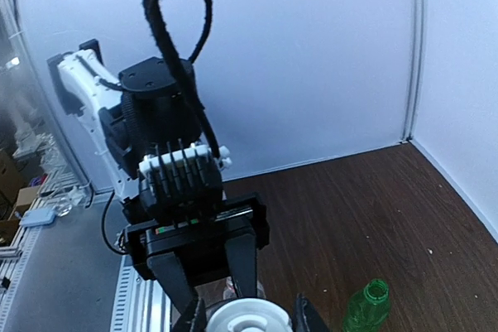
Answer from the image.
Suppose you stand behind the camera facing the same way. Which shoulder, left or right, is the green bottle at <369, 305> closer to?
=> Right
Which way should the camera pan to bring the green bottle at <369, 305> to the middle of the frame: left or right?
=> Right
